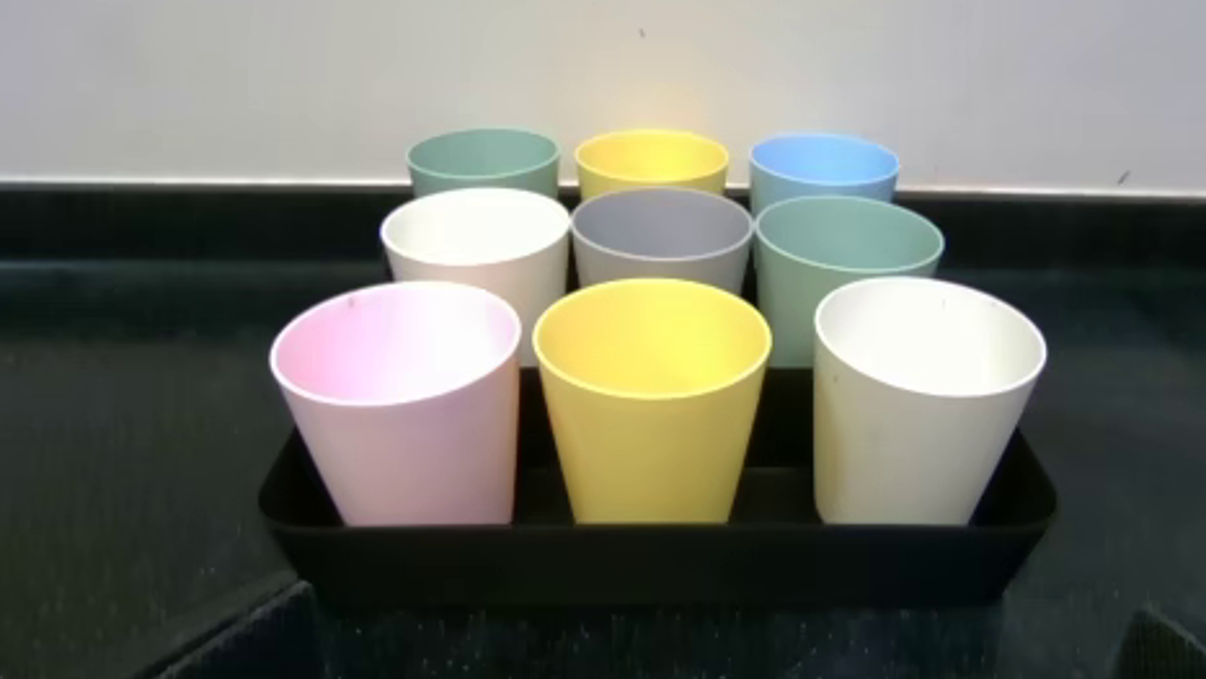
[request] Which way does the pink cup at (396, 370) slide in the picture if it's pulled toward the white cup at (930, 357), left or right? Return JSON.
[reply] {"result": "right"}
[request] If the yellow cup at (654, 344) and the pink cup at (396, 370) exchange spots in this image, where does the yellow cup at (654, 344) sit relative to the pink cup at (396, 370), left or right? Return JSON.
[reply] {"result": "left"}
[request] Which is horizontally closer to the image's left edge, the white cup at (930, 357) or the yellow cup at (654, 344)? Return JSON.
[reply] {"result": "the yellow cup"}
